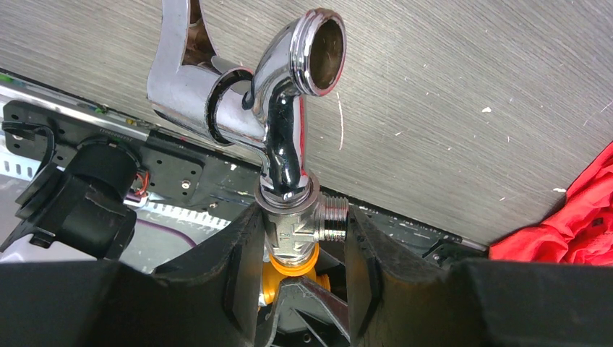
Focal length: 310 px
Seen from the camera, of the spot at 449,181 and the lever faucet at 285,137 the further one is the spot at 449,181.
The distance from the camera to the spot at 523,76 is 34.2 cm.
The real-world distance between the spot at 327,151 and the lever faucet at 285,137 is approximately 29.1 cm.
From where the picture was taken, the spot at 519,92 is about 35.5 cm away.
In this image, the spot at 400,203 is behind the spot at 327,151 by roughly 7.8 cm.
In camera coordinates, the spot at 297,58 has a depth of 8.7 cm.
